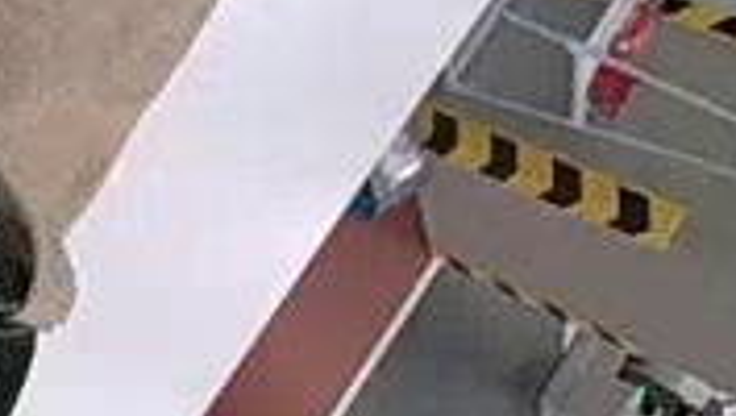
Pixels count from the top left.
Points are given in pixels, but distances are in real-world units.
<question>How far is the spot at pixel 679,156 from the spot at pixel 426,247?</question>
<answer>3.9 ft</answer>
<question>From where the camera stands, is the spot at pixel 164,122 or the spot at pixel 679,156 closer?</question>
<answer>the spot at pixel 164,122</answer>
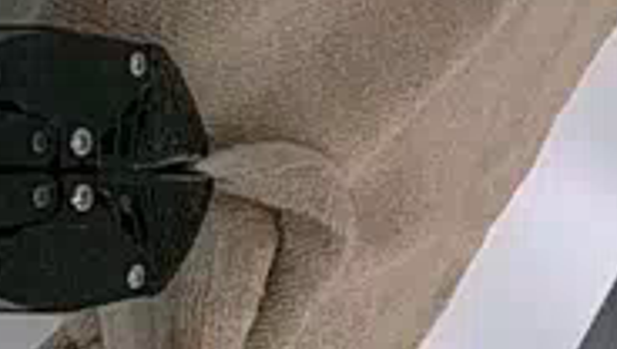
<question>How far is the spot at pixel 511,196 from the spot at pixel 360,102?</question>
<answer>0.5 ft</answer>
<question>From where the camera stands, is the spot at pixel 561,229 or the spot at pixel 273,55 closer?</question>
<answer>the spot at pixel 273,55</answer>
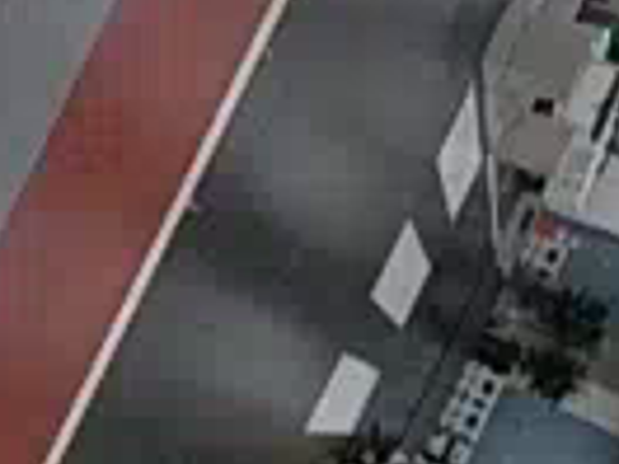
<question>How far is the spot at pixel 67,335 from the spot at pixel 77,194?</question>
<answer>1.6 ft</answer>
<question>From where the camera stands, is the spot at pixel 194,39 or the spot at pixel 555,405 closer?</question>
<answer>the spot at pixel 194,39</answer>
